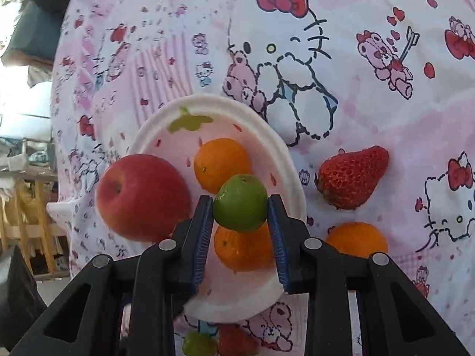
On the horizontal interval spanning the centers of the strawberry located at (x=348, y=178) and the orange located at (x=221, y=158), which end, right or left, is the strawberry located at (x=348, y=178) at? right
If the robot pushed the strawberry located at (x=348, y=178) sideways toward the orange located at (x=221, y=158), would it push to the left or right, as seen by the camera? left
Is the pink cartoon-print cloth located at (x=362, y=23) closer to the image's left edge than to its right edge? no
